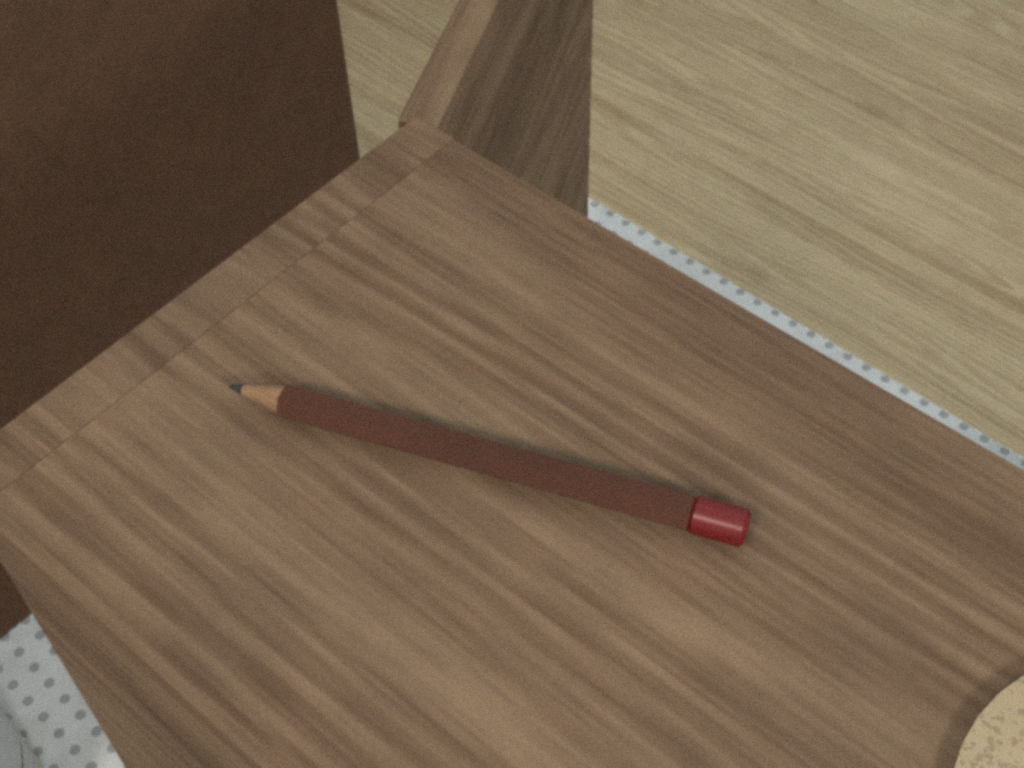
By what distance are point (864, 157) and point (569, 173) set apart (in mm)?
1231

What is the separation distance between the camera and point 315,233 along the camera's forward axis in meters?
0.432

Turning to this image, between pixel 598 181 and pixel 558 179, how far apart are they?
115.8cm

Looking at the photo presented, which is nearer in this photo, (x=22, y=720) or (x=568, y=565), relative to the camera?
(x=568, y=565)

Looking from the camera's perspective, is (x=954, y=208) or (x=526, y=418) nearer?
(x=526, y=418)

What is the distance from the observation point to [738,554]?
14.07 inches

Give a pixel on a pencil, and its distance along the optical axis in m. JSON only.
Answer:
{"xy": [506, 462], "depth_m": 0.366}

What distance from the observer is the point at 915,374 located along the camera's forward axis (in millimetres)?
1616

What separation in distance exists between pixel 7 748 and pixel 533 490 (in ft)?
1.056

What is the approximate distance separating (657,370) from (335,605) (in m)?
0.114

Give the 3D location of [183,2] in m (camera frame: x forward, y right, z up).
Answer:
(0.862, -0.204, 0.237)

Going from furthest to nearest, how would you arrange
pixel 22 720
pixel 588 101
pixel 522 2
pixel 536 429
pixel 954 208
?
pixel 954 208 > pixel 588 101 > pixel 22 720 > pixel 522 2 > pixel 536 429

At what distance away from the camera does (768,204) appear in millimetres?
1795

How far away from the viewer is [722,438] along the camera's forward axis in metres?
0.380

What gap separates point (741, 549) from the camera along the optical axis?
358mm

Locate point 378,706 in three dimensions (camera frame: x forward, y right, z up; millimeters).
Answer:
(334, -32, -78)

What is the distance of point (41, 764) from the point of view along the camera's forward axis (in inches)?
25.12

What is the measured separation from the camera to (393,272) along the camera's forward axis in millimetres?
422
